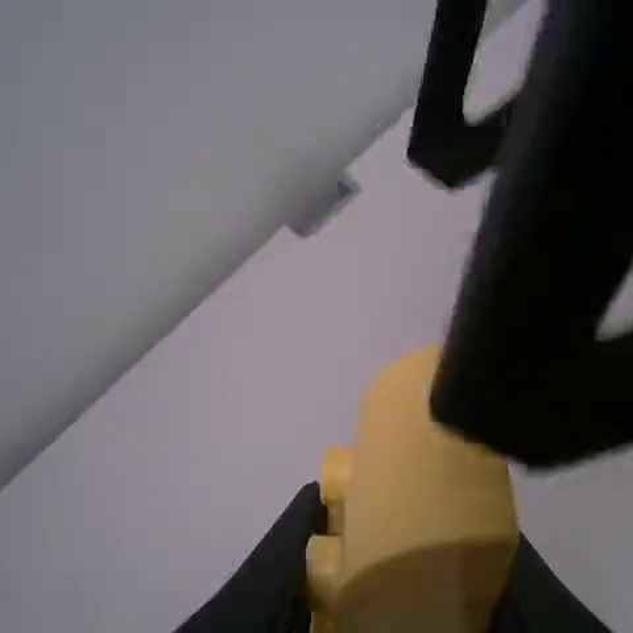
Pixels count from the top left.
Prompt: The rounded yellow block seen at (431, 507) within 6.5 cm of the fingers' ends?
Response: yes

